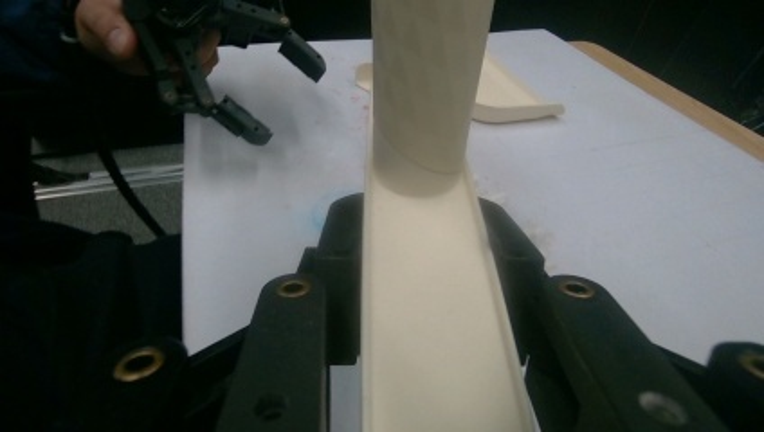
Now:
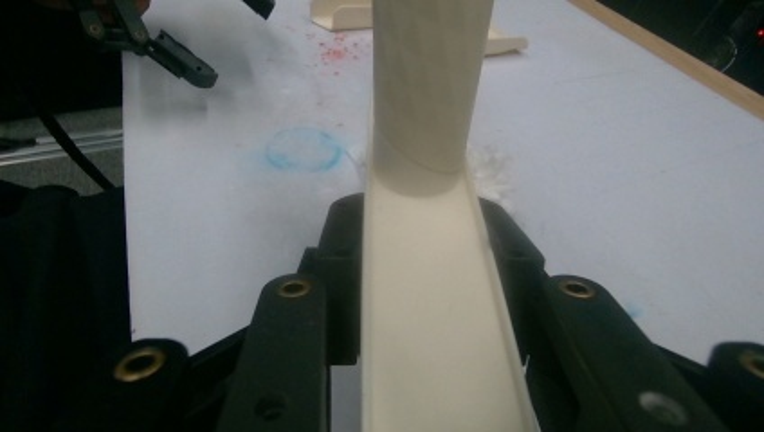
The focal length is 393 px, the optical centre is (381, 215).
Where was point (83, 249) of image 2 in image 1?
[136, 296]
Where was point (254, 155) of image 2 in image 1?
[302, 216]
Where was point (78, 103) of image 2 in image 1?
[130, 141]
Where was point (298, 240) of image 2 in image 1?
hidden
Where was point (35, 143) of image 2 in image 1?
[88, 177]
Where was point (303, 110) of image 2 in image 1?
[348, 172]
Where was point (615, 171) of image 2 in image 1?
[656, 244]
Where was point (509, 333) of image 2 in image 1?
on the gripper
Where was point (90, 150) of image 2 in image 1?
[138, 184]
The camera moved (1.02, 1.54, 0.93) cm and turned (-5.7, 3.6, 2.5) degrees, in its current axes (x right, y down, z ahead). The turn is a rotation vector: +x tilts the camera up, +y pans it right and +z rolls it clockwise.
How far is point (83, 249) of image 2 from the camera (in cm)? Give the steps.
Same point in image 1: (136, 296)
Lens distortion: small
Corrected for the turn = (136, 296) rotated by (5.7, -3.6, -2.5) degrees = (108, 270)
Disparity in x = 108 - 83 = 25 px
Pixels from centre = 108 - 381 = -273 px
Depth = (focal length · move right - pixels from centre · move ahead) / disparity = (393 · 1.02 - (-273) · 0.93) / 25 = (400.86 - (-253.89)) / 25 = 654.75 / 25 = 26.2 cm
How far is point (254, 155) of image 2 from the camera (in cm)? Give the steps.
Same point in image 1: (302, 216)
Lens distortion: small
Corrected for the turn = (302, 216) rotated by (5.7, -3.6, -2.5) degrees = (275, 181)
Disparity in y = 181 - 155 = 26 px
Pixels from centre = 181 - 215 = -34 px
Depth = (focal length · move down - pixels from centre · move ahead) / disparity = (393 · 1.54 - (-34) · 0.93) / 26 = (605.22 - (-31.62)) / 26 = 636.84 / 26 = 24.5 cm
